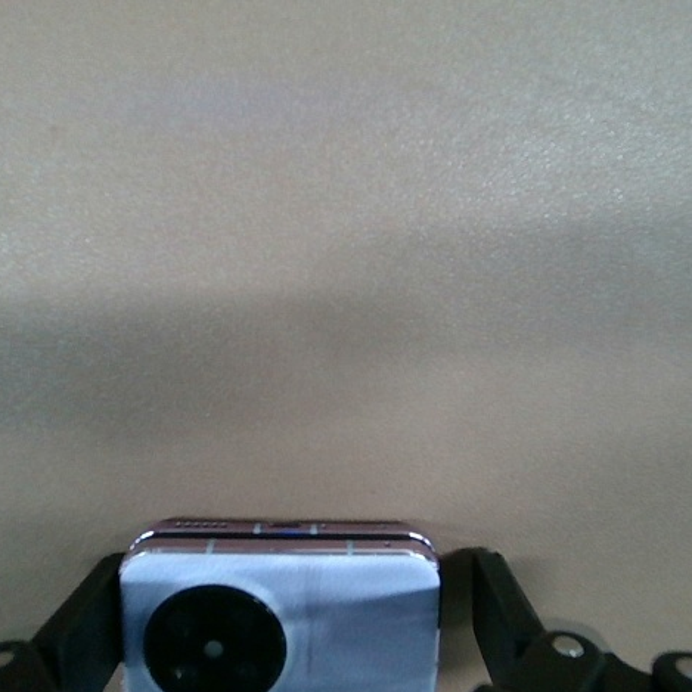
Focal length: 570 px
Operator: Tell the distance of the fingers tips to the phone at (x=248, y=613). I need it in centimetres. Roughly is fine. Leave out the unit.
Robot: 4
